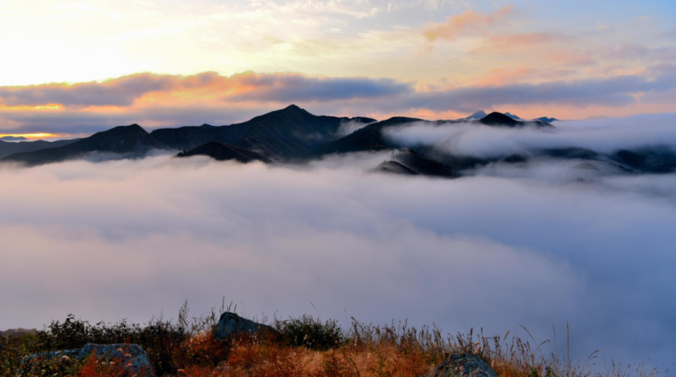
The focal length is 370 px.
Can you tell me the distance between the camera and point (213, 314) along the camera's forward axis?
12031 millimetres

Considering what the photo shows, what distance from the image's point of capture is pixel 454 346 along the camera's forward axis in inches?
321

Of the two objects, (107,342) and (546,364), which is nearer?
(546,364)

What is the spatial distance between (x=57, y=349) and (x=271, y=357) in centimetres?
711

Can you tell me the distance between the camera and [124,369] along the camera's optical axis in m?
7.13

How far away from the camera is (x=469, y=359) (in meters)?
5.90

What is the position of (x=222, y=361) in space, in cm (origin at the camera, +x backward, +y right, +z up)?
(-888, -276, -413)

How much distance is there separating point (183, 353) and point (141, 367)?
157cm

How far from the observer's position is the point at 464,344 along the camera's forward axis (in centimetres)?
863

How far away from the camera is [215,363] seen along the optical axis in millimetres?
9055

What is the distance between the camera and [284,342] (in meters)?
10.5

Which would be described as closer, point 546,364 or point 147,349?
point 546,364

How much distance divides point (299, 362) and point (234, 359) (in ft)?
6.48

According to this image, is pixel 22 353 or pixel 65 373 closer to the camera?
pixel 65 373

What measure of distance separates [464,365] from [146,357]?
6701 mm

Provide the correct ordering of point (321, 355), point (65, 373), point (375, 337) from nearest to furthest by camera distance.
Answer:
point (65, 373) < point (321, 355) < point (375, 337)

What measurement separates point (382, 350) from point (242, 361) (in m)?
3.19

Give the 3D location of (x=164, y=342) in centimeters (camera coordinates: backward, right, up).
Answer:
(-919, -427, -381)

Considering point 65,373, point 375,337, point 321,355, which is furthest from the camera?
point 375,337

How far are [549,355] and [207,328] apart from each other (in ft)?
30.1

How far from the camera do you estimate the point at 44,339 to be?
10.6 metres

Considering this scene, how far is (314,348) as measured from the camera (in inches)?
415

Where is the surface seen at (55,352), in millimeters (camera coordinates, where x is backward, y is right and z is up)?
(-8023, -6089, -3528)
